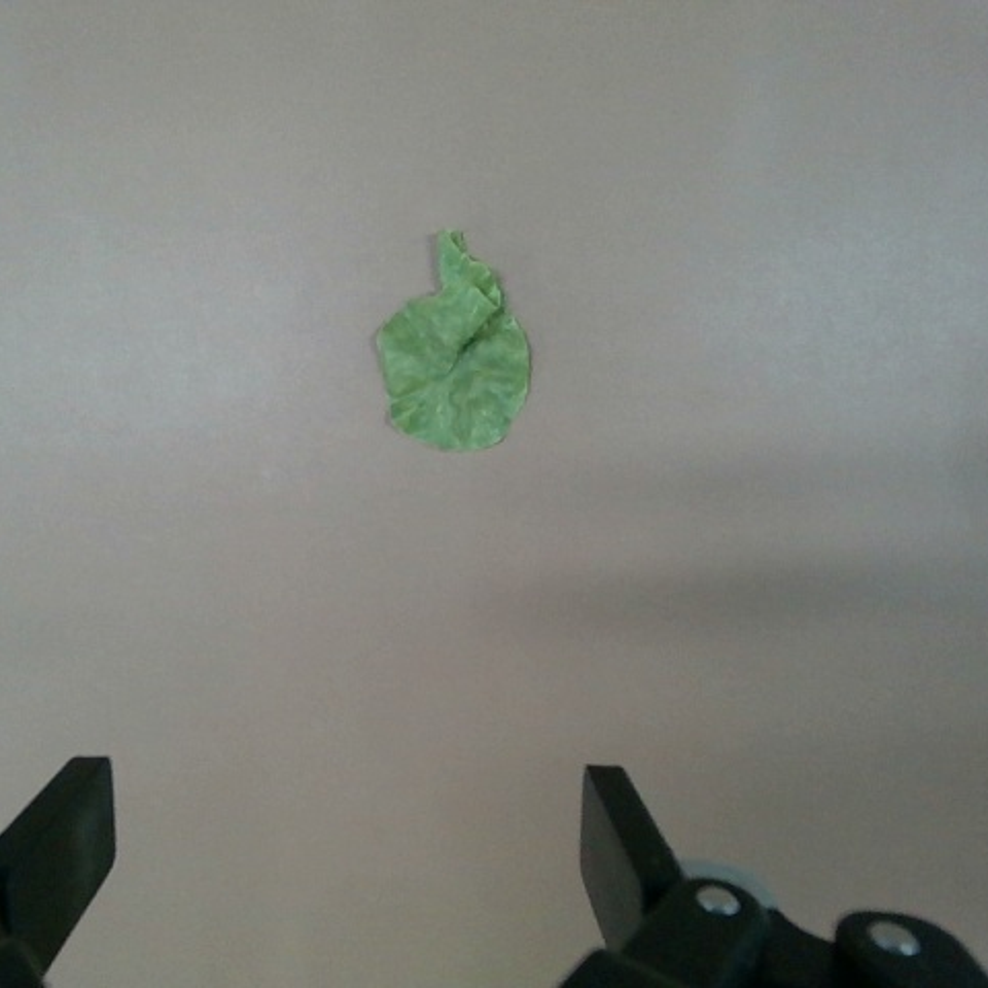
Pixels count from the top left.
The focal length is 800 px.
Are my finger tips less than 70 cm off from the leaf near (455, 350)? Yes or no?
Yes.

